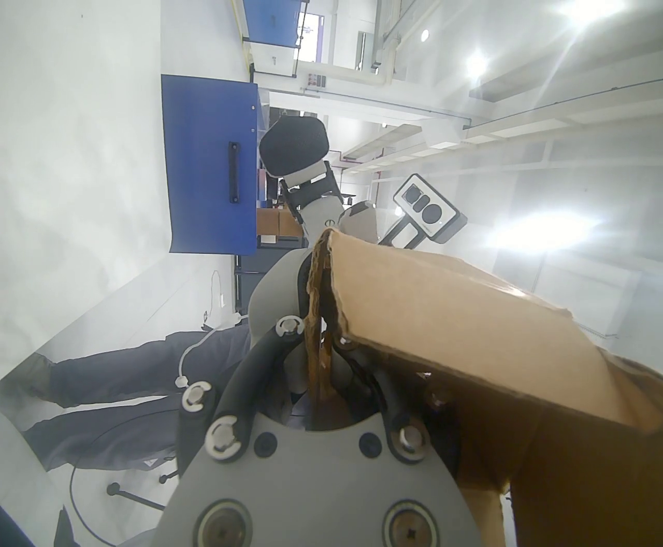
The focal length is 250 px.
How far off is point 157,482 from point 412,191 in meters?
2.46

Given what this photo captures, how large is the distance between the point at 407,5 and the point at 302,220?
6.37m

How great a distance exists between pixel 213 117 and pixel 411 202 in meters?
0.53

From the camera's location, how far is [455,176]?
5.58 meters

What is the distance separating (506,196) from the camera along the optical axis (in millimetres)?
4557

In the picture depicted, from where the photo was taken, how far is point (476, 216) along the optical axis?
17.083ft

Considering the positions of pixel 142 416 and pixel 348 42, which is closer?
pixel 142 416

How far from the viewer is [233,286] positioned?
4552 mm

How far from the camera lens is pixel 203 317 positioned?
288.1cm

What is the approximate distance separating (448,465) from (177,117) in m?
0.69

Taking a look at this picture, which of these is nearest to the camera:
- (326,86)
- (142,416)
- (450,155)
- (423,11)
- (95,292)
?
(95,292)

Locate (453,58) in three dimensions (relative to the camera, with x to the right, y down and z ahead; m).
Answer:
(2.361, -3.867, 4.184)

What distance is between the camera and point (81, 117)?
26.2 cm

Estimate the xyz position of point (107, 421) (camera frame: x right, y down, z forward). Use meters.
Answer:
(-0.653, 0.451, 0.703)

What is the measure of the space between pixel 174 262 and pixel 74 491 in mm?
1603

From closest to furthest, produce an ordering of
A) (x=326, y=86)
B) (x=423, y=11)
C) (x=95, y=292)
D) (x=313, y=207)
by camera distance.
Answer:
1. (x=313, y=207)
2. (x=95, y=292)
3. (x=423, y=11)
4. (x=326, y=86)

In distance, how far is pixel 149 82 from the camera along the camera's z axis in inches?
16.02

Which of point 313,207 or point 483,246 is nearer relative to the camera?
point 313,207

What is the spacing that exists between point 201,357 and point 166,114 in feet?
2.40

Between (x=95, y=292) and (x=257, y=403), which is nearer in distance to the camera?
(x=257, y=403)

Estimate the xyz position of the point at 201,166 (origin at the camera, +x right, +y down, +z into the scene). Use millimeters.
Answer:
(-274, -242, 553)

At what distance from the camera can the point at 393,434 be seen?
2.41 inches

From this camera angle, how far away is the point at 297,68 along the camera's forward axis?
4839 mm
